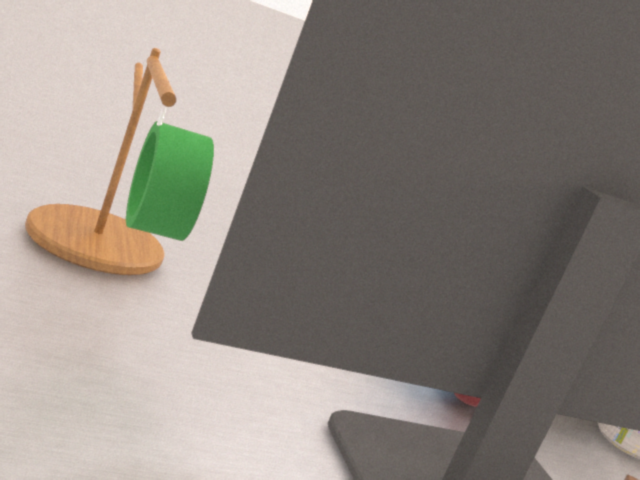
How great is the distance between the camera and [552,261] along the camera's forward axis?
2.251ft

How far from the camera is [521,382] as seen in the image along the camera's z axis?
700 millimetres

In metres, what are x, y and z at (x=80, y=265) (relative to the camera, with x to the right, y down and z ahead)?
(-0.241, 0.026, 0.905)

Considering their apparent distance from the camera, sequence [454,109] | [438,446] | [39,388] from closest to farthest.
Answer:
[454,109]
[39,388]
[438,446]

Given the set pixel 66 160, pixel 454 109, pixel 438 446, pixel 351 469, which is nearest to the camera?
pixel 454 109

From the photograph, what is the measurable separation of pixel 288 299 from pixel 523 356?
191mm

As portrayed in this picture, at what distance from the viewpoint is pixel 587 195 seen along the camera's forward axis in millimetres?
667

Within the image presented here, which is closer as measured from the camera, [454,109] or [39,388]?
[454,109]

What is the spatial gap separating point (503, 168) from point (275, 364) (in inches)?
12.73

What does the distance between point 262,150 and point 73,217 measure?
45.4 cm

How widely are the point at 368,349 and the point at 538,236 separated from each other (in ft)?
0.510

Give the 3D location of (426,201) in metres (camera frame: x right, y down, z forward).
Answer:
(0.077, -0.028, 0.645)

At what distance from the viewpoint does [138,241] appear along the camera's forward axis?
0.989 meters

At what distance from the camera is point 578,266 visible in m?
0.672

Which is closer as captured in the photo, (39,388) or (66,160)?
(39,388)

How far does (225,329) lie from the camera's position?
64.1 cm

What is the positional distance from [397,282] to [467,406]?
32.3 centimetres

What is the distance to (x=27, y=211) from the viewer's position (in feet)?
3.247

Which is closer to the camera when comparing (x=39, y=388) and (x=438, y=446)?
(x=39, y=388)

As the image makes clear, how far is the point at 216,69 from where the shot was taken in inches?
94.99

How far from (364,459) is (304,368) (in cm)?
16.1

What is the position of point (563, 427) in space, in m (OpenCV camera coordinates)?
(0.266, 0.205, 0.982)

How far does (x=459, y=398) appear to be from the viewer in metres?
0.934
